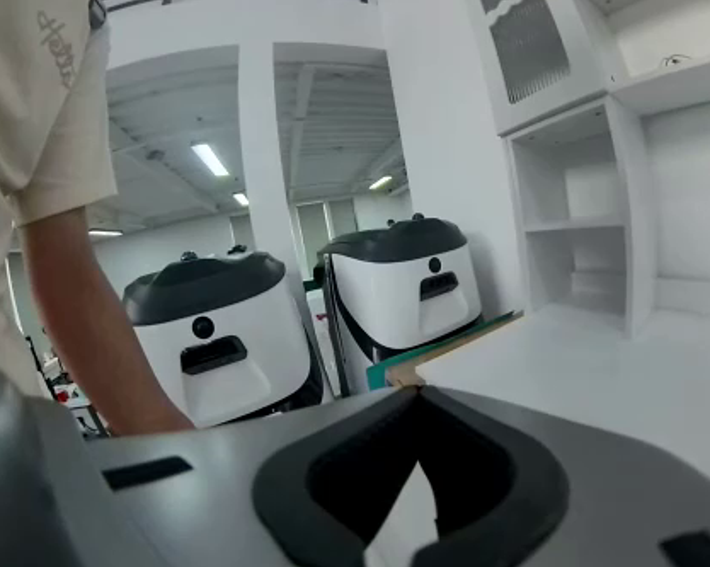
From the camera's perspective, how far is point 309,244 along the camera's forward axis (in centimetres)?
575.4

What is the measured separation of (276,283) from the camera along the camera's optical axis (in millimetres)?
746

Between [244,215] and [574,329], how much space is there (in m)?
6.104

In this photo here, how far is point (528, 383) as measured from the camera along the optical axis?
1.209 ft

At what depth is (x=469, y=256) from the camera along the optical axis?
3.005 ft

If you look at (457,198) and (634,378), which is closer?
(634,378)

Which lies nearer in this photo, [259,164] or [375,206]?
[259,164]

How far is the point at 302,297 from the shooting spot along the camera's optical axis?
1475 mm

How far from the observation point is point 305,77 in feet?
5.673

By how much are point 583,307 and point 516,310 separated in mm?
385

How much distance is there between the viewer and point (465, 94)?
2.840ft

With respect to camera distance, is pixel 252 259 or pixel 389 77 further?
pixel 389 77

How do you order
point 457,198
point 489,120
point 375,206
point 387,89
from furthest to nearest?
point 375,206
point 387,89
point 457,198
point 489,120

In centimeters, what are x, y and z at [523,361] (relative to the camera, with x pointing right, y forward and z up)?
(32.5, 42.8, -16.4)

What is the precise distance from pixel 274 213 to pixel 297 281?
38.7cm

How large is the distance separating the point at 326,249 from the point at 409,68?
119.8 centimetres

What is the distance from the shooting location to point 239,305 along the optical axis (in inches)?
26.00

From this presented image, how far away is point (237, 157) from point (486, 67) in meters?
3.794

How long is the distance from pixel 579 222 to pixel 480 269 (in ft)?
2.249

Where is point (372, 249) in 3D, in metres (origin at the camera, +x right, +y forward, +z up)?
(0.053, 0.835, 0.110)

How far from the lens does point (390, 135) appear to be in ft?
11.549

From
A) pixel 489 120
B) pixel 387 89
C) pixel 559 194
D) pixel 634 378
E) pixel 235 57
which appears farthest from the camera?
pixel 387 89

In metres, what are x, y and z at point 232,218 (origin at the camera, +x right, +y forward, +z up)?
(-2.703, 5.523, 1.352)
